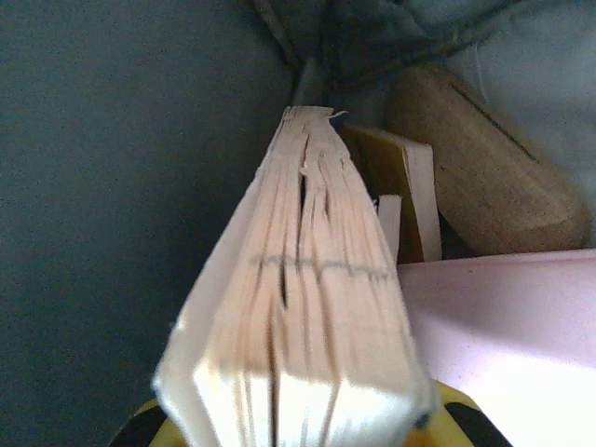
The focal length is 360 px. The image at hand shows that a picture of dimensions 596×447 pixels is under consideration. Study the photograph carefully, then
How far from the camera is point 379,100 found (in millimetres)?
275

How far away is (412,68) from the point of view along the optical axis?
245mm

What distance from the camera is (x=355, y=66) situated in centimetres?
28.5

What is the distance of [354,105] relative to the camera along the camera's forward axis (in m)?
0.29

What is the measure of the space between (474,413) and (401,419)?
0.58 inches

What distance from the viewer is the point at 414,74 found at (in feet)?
0.79

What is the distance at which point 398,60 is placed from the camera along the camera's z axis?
0.837 ft

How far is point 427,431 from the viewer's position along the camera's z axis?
0.179ft

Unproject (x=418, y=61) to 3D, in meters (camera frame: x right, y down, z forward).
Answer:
(0.080, -0.109, 0.245)

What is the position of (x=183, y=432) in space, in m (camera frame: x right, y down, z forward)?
(-0.018, 0.031, 0.054)

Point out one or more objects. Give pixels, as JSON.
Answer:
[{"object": "yellow-covered book", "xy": [402, 191]}, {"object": "tan pouch", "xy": [484, 168]}, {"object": "bag", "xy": [112, 186]}, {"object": "thick book", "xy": [312, 279]}]

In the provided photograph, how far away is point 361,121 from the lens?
0.937ft
